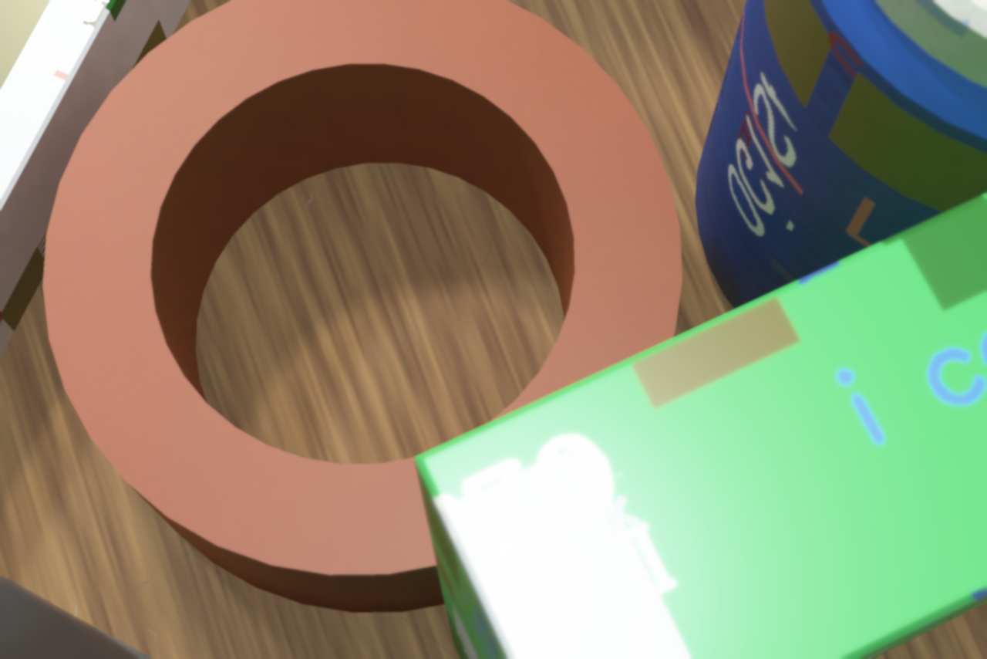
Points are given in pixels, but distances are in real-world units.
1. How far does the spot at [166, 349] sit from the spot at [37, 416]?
Roughly 2.3 inches.
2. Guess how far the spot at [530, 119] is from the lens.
About 12.4 inches from the camera.
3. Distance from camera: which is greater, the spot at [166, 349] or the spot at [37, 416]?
The more distant is the spot at [37, 416].
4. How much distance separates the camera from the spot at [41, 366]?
13.8 inches from the camera.
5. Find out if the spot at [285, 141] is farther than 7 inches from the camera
Yes.
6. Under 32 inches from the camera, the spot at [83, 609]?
Yes.
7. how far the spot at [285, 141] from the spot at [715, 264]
Around 3.5 inches.
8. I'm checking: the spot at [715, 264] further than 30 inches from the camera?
No.
